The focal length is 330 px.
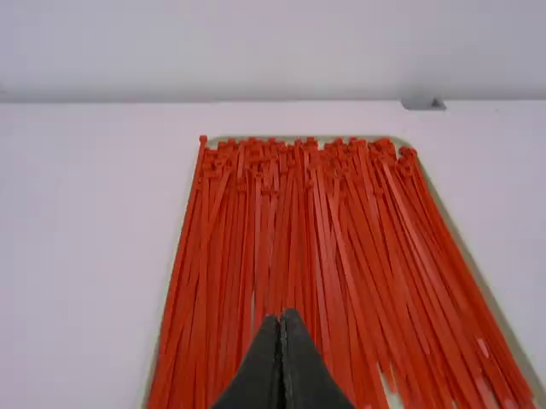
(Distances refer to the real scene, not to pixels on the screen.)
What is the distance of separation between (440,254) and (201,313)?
0.212 metres

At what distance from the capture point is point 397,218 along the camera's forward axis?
33.1 cm

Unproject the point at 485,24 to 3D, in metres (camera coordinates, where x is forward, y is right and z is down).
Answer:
(0.478, 0.297, -0.266)

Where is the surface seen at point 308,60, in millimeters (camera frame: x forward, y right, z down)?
(501, 42, -223)

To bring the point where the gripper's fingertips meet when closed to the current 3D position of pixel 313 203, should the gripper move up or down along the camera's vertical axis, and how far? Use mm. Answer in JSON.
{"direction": "up", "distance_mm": 39}

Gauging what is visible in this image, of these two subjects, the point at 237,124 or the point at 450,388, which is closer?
the point at 450,388

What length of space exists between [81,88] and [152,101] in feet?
0.348

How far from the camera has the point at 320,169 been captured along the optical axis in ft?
1.244

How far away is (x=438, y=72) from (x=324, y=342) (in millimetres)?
475

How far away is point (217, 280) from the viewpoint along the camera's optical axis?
0.275 metres

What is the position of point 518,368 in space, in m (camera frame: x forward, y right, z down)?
(0.229, 0.165, 0.112)

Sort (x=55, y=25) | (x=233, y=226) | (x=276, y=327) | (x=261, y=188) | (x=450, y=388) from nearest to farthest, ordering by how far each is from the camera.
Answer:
(x=276, y=327) → (x=450, y=388) → (x=233, y=226) → (x=261, y=188) → (x=55, y=25)

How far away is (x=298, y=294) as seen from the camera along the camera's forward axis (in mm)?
270

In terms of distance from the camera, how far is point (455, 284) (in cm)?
27.6

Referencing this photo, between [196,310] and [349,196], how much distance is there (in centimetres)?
18.9

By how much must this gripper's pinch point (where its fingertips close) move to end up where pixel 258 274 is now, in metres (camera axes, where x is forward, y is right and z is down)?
(0.187, -0.019, 0.022)

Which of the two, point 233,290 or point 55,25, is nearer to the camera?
point 233,290

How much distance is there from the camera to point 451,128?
0.469m

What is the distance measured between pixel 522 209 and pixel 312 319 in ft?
0.878

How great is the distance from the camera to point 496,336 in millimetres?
245

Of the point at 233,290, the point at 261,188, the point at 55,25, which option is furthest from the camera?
the point at 55,25

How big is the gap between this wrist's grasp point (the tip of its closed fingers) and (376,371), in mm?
169

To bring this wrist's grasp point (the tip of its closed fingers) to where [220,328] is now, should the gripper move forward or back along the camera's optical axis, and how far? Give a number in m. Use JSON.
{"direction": "forward", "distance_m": 0.156}

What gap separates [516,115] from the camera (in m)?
0.498

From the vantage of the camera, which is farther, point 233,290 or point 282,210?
point 282,210

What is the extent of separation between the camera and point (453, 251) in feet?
0.989

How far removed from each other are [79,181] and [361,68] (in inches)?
16.61
